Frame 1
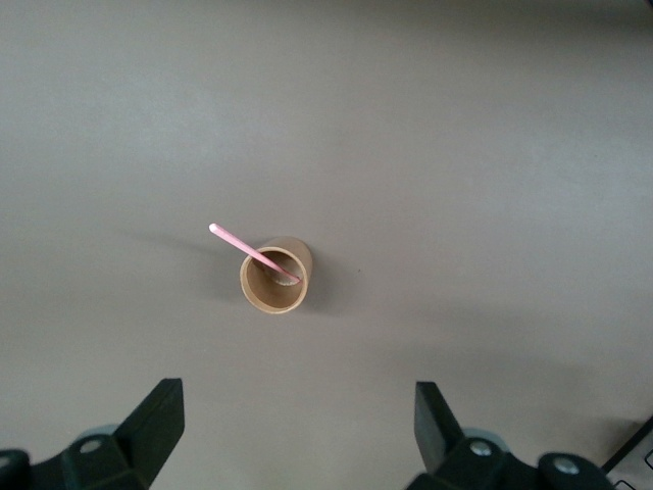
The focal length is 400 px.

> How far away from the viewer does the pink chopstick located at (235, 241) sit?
Around 421 millimetres.
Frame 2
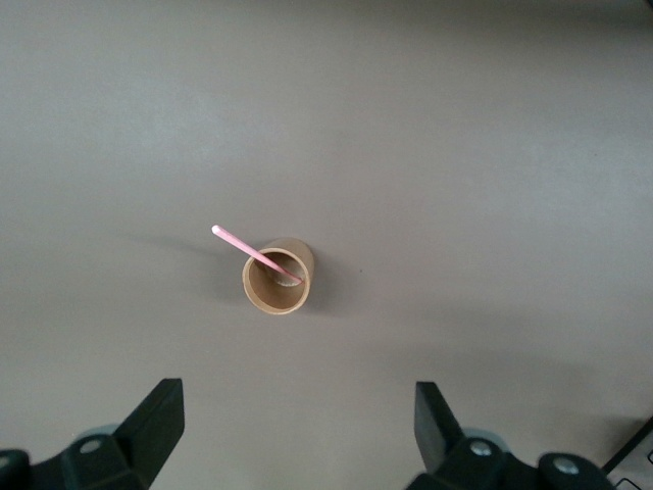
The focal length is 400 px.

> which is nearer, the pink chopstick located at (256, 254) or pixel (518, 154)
The pink chopstick located at (256, 254) is closest.
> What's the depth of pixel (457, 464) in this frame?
98 millimetres.
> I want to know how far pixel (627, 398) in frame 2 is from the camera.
Depth: 617 millimetres.
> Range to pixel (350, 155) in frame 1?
569 millimetres.
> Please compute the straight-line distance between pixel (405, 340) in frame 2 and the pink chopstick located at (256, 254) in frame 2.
Best guess: 288 millimetres.
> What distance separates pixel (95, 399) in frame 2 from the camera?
It's roughly 634 millimetres from the lens.
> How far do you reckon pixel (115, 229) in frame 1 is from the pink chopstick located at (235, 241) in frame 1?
About 281 millimetres apart.
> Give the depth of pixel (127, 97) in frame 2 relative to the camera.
Somewhere near 564 millimetres.
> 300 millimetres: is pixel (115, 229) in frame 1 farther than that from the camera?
yes
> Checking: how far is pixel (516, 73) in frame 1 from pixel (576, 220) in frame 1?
Close to 230 millimetres.
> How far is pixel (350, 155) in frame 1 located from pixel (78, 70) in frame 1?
Best guess: 406 millimetres.
